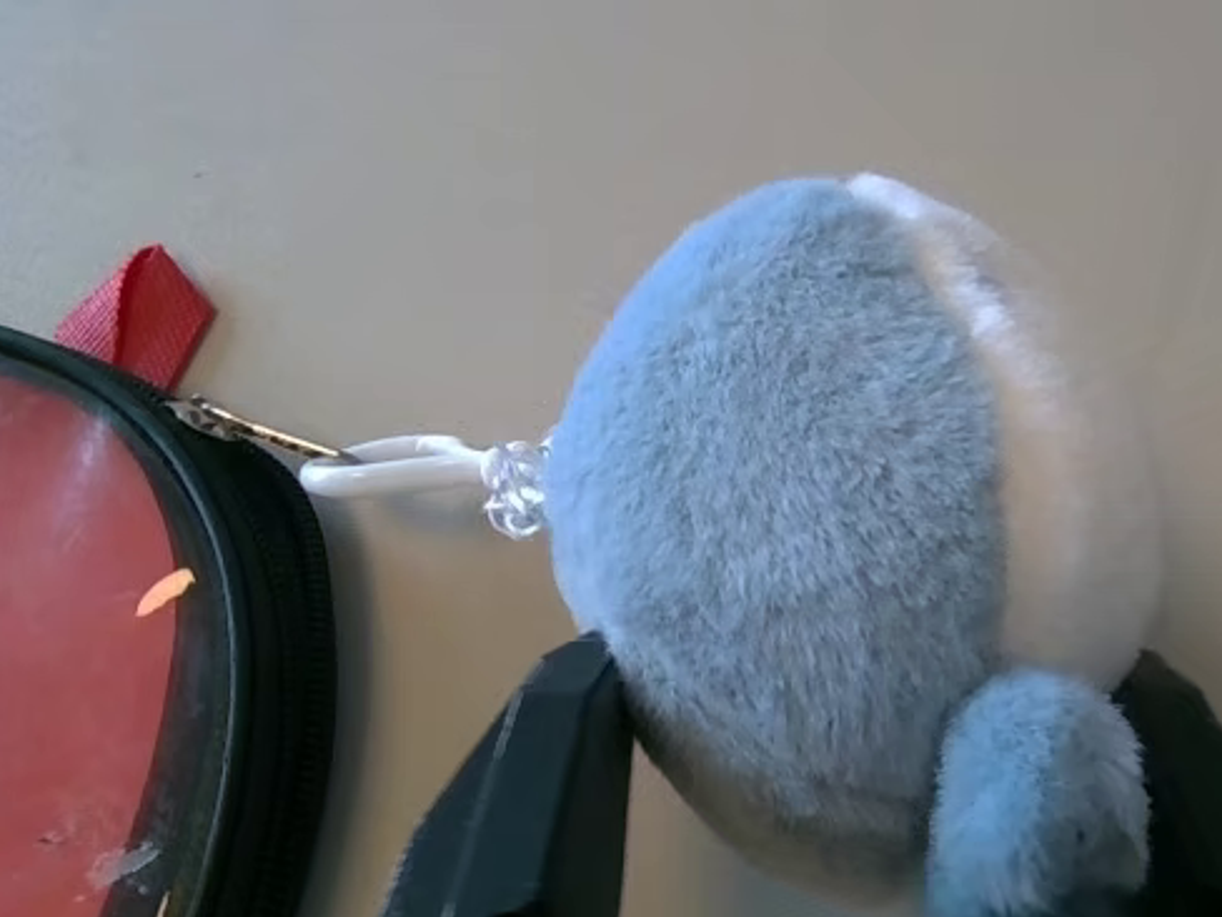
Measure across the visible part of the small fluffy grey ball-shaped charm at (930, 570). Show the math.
Real size ≈ 5.7 cm
Edge pixels: (742, 853), (1081, 344)
Size in the image = sqrt((1081 - 742)^2 + (853 - 344)^2) = 612 px
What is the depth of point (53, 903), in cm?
14.0
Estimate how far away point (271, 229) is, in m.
0.210
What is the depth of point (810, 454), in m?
0.090
